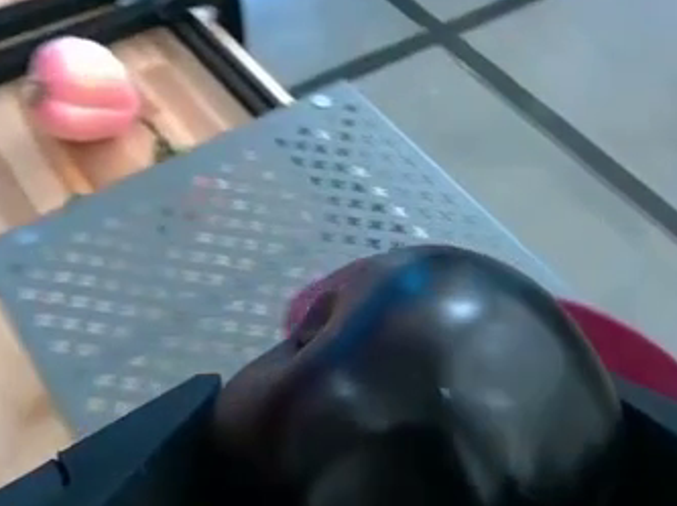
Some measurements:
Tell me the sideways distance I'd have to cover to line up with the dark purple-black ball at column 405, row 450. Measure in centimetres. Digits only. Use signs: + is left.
+0.5

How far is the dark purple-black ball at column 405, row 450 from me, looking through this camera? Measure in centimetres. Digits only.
7.5

